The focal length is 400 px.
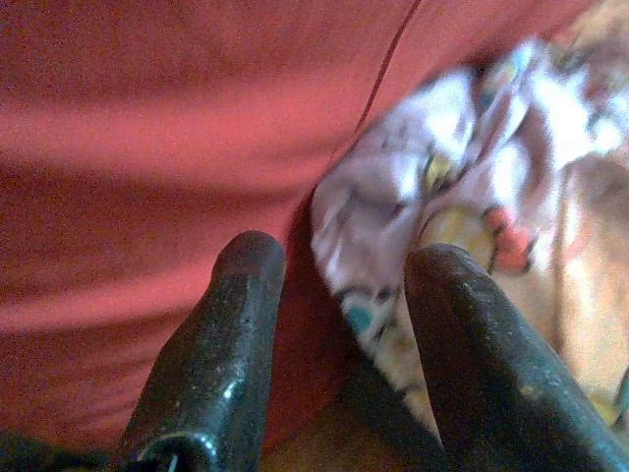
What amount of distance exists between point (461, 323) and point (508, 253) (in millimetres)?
251

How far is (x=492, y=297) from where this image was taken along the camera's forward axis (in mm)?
71

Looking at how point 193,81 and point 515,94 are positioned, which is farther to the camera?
point 515,94

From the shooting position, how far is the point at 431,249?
0.096 metres

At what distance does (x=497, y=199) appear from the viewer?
0.314 metres

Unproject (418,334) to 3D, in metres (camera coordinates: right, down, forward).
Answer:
(0.026, 0.024, 0.097)

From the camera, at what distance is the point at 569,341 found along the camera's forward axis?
25.7 centimetres

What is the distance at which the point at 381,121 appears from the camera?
0.357 m

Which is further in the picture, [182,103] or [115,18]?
[182,103]

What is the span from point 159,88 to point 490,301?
0.101m

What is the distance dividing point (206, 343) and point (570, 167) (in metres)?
0.349

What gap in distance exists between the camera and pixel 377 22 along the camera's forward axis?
16.3 centimetres

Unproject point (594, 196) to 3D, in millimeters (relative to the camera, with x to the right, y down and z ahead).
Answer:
(221, -32, 306)

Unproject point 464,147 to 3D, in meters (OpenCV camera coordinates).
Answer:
(0.139, -0.083, 0.362)

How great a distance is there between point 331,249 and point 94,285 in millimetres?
215

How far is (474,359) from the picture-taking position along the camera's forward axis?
2.52 inches

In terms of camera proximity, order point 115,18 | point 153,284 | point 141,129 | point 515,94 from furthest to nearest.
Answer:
point 515,94
point 153,284
point 141,129
point 115,18

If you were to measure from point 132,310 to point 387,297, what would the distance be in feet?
0.672

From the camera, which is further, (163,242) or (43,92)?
(163,242)

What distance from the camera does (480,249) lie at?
0.977 feet

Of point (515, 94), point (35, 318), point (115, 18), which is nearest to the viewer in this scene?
point (115, 18)

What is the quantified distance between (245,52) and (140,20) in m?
0.038

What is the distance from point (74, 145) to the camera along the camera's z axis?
0.105 metres
